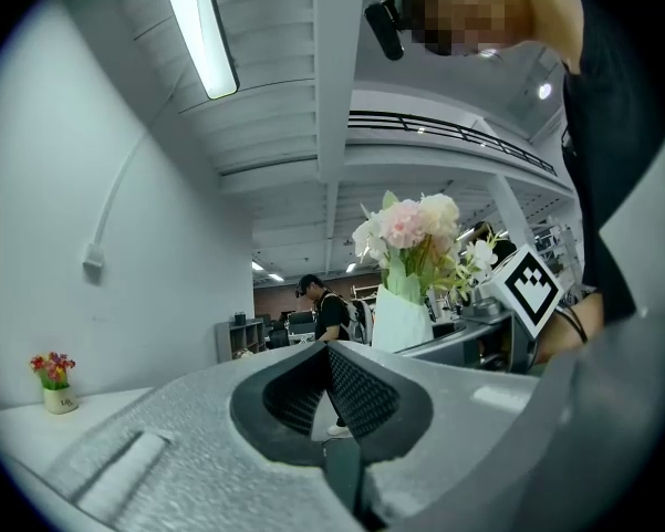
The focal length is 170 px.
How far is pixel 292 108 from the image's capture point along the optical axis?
1.03m

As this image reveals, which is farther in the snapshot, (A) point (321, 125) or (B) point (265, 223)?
(B) point (265, 223)

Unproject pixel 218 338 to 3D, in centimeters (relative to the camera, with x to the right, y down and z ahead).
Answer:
(-96.6, 63.2, 120.1)

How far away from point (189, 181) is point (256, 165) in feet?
2.46

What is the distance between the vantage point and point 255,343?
1.73 meters

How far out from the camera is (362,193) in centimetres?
235.9

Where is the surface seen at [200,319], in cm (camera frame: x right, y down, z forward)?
(-103.3, 42.9, 108.7)

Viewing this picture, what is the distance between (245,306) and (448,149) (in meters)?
3.28

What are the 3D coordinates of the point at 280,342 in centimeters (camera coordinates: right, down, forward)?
(-105.3, 156.5, 316.9)

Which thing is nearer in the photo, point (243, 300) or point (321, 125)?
point (321, 125)

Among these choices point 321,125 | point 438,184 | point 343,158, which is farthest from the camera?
point 438,184

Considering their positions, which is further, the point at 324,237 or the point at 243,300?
the point at 324,237

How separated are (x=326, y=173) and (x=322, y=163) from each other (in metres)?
0.14

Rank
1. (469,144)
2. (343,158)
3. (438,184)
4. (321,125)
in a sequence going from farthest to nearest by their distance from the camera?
(438,184) → (469,144) → (343,158) → (321,125)

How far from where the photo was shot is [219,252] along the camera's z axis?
4.899 feet

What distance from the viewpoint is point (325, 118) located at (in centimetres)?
97.8

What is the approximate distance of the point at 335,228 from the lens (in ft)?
11.00

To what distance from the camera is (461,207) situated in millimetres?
3107

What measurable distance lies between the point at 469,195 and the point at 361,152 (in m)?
2.72

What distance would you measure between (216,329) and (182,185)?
3.978 feet

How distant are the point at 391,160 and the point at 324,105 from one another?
917mm

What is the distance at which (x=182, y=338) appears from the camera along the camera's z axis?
84.1cm

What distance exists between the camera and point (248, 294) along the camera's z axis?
2.07 m
